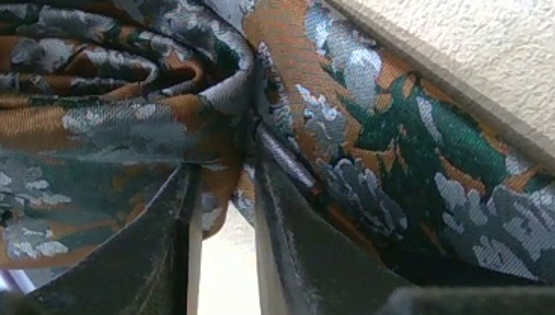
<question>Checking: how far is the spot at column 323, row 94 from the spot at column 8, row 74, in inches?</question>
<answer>2.8 inches</answer>
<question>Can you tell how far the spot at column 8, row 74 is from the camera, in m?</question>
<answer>0.139 meters</answer>
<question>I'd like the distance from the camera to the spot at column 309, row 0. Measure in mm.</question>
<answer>113 millimeters</answer>
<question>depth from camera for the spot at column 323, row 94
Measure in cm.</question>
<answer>11.8 centimeters</answer>
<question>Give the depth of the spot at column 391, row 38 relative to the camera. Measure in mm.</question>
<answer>109 millimeters</answer>
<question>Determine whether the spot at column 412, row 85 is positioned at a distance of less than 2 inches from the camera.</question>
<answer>No</answer>
